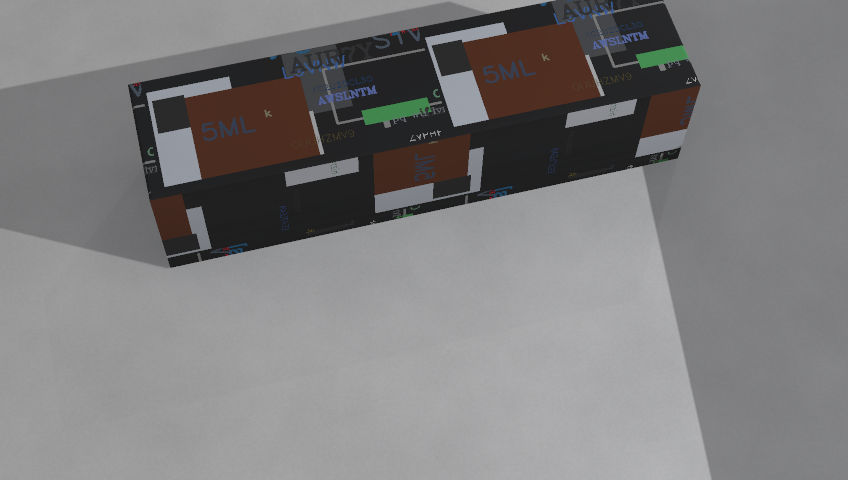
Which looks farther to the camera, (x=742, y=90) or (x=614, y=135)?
(x=742, y=90)

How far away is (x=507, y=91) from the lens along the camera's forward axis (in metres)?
0.429

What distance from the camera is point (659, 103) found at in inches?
17.11

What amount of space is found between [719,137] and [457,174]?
0.098 meters

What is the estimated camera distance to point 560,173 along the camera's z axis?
45.7 cm

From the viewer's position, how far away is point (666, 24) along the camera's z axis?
443mm

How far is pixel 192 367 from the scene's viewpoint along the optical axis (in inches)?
16.86

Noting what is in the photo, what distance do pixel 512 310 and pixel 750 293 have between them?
0.078m

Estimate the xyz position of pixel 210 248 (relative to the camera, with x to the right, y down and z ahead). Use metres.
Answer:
(-0.069, 0.003, 0.441)

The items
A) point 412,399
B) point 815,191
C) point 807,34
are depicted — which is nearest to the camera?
point 412,399

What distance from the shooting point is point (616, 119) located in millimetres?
436

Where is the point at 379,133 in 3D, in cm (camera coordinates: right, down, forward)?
(-1.4, -3.3, 42.0)

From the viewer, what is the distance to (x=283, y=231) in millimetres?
443

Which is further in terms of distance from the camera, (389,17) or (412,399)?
(389,17)

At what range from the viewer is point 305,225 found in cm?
44.3

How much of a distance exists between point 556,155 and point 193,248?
121mm

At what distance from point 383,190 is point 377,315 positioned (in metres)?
0.040

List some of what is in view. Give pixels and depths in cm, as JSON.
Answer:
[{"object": "box", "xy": [409, 123], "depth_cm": 42.2}]
